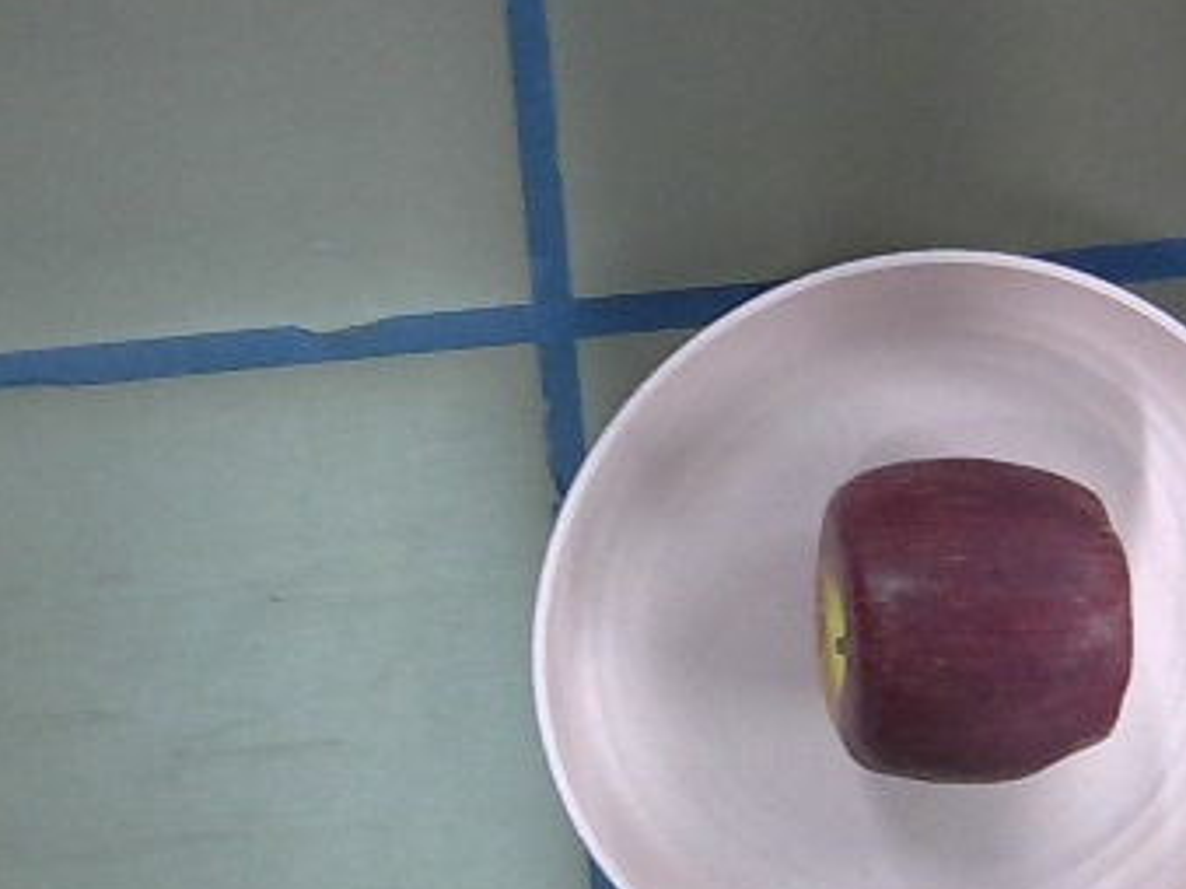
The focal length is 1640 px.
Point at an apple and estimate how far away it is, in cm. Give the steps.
Pixel: (974, 589)
Edge pixels: (974, 460), (974, 778)
Size in the image = 778 - 460 = 318 px
Real size: about 7.1 cm
Depth = focal length * real size / size in the image = 1640 * 7.1 / 318 = 36.6 cm
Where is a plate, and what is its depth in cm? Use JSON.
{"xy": [834, 887], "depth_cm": 44.0}
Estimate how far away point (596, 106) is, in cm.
40.1
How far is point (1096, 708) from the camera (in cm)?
35.9
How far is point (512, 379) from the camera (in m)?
0.415
